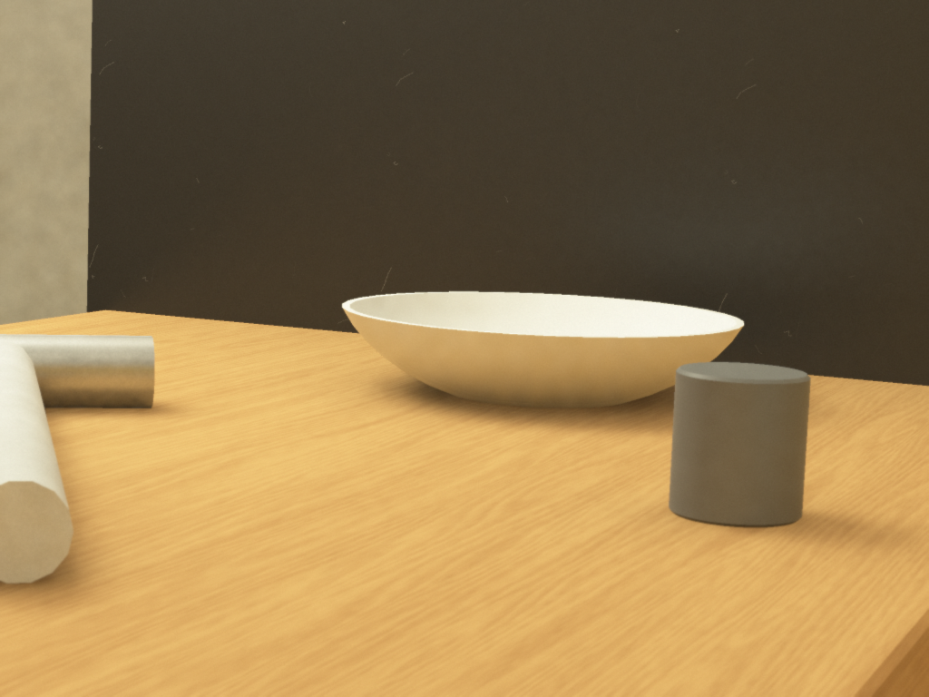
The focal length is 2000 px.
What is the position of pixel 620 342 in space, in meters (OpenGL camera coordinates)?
(0.058, 0.002, -0.741)

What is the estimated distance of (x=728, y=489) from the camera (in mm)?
570

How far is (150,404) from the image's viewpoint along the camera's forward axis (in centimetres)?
73.7

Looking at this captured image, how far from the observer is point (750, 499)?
570 millimetres

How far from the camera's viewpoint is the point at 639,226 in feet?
3.084

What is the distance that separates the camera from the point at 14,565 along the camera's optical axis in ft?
1.541

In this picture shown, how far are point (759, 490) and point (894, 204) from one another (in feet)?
1.165

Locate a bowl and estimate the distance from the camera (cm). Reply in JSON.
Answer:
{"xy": [538, 357], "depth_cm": 74.3}

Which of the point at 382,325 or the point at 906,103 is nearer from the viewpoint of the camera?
the point at 382,325

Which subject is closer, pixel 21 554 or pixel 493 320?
pixel 21 554

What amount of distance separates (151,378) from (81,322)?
284 millimetres

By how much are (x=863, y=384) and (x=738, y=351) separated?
6.4 cm

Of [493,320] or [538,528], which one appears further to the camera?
[493,320]

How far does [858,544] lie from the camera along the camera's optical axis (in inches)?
21.86

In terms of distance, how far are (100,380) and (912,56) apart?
39.1cm

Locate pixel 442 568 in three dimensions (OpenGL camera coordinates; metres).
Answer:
(-0.006, -0.056, -0.507)

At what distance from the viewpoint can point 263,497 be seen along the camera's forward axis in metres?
0.587

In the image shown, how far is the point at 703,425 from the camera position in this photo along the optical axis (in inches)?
22.53
